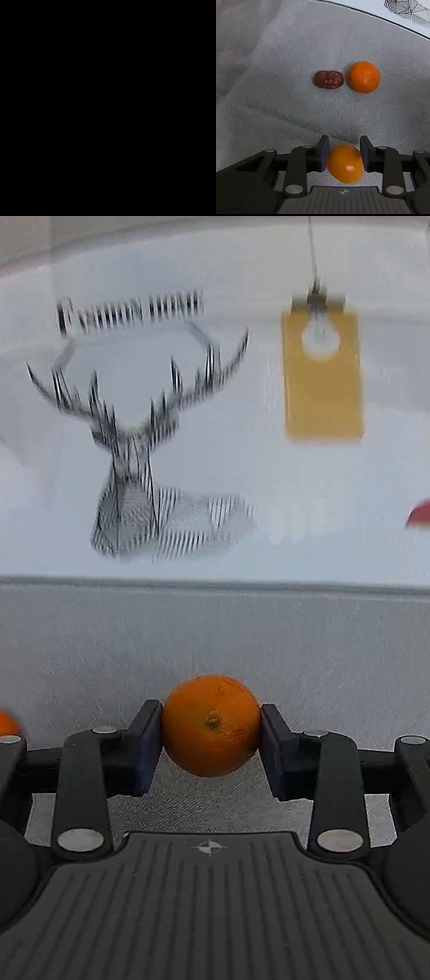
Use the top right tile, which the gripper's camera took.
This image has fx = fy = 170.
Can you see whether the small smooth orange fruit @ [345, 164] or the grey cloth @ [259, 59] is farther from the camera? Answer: The grey cloth lies farther out.
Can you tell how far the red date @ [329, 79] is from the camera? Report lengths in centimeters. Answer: The red date @ [329, 79] sits about 19.2 cm away.
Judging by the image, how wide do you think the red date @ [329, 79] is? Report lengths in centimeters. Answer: It's about 2.1 cm across.
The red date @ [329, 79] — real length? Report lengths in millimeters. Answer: Around 35 mm, longest side.
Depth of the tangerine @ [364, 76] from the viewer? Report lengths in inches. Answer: I'd estimate 7.4 in.
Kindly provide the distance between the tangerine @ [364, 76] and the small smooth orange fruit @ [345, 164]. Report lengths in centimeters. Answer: ~10.0 cm
